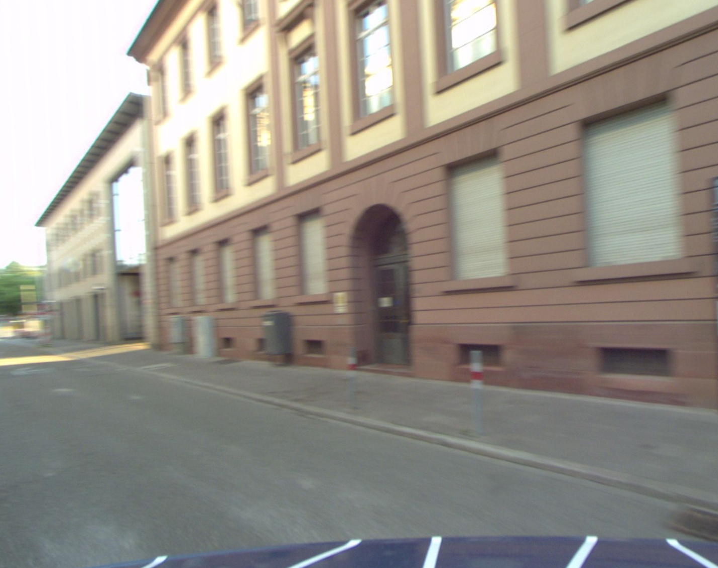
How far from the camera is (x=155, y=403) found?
10.2 metres

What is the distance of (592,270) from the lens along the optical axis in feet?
20.7

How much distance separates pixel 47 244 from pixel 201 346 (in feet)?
140

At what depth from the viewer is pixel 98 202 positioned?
1248 inches

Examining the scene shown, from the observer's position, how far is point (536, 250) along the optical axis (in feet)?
22.4

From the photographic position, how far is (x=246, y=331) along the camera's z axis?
15.2 meters

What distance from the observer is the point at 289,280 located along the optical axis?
13.1 metres

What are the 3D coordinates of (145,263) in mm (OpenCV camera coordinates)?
(-9828, -923, 24040)

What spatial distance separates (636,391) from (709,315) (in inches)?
53.5

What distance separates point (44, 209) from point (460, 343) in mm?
47172

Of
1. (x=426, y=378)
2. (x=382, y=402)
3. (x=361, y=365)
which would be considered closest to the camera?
(x=382, y=402)

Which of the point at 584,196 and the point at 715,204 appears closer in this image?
the point at 715,204

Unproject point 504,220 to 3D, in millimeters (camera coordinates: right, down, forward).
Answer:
(2428, -1051, 7319)

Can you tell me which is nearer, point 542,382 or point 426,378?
point 542,382

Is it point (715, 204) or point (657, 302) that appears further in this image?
point (657, 302)

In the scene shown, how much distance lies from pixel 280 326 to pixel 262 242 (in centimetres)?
324

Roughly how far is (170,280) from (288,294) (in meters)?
10.4

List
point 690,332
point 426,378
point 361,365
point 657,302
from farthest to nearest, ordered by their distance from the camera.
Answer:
1. point 361,365
2. point 426,378
3. point 657,302
4. point 690,332

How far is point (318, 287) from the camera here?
12.4 metres

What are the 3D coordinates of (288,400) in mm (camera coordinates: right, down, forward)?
(-1267, 2245, 9087)

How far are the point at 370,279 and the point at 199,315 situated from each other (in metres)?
9.73

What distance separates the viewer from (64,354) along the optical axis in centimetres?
2765

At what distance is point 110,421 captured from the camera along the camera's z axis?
28.3 feet
